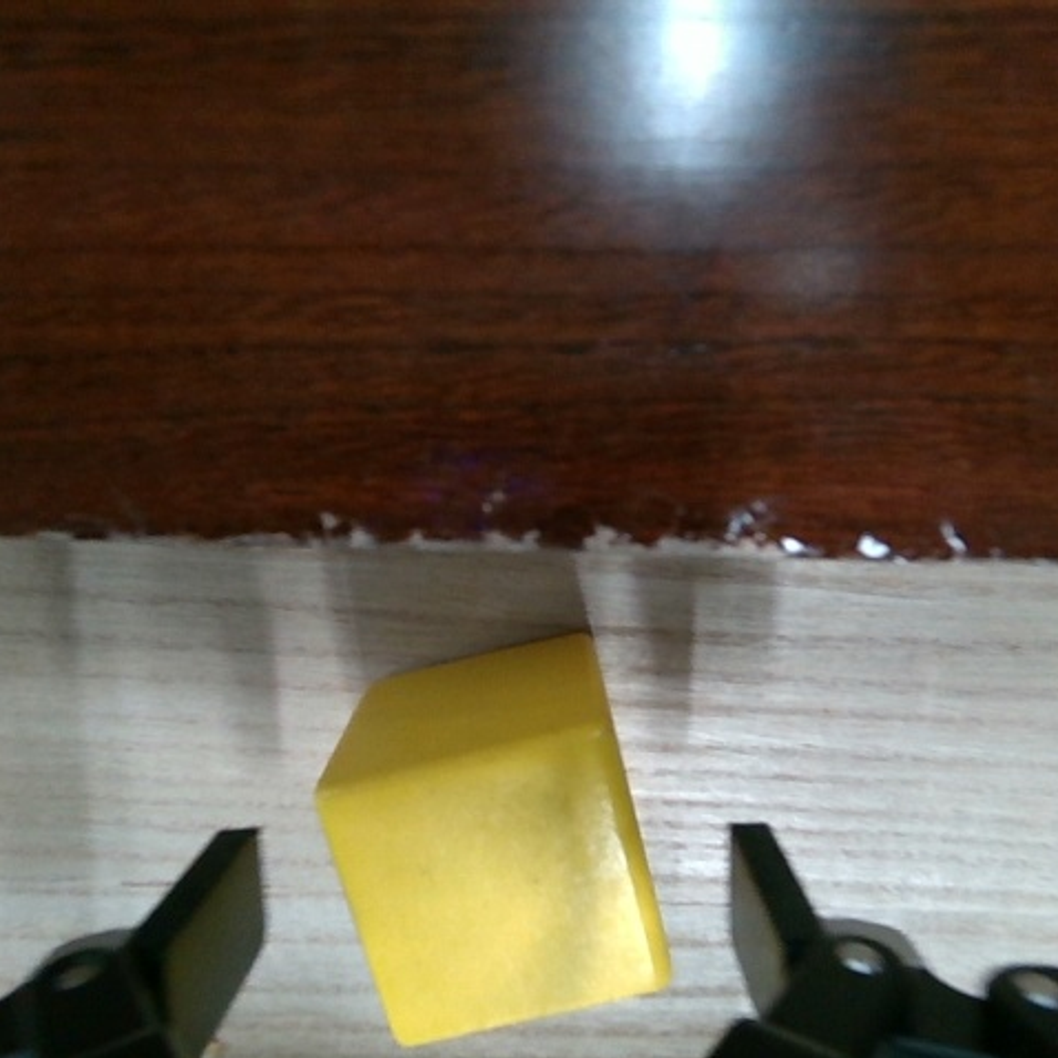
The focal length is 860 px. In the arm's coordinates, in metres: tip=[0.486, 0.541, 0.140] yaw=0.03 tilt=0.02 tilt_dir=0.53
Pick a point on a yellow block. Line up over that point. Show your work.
Yellow block: at (494, 833)
Spot straight below the gripper: (495, 846)
Gap right in the image ≈ 0.001 m
Gap up in the image ≈ 0.017 m
Image right, in the arm's axes = (cos(yaw), sin(yaw)) = (cos(0.03), sin(0.03)) = (1.000, 0.030)
Image up, in the arm's axes = (-sin(yaw), cos(yaw)) = (-0.030, 1.000)
Move = gap right × image right + gap up × image up = 0.001 × (1.000, 0.030) + 0.017 × (-0.030, 1.000) = (0.000, 0.017) m
Target = tip + move = (0.486, 0.541) + (0.000, 0.017) = (0.486, 0.558) m
Distance to move = √(0.000² + 0.017²) = 0.017 m
Lined up to begin with (within 0.02 m)? 0.017 < 0.02, so yes
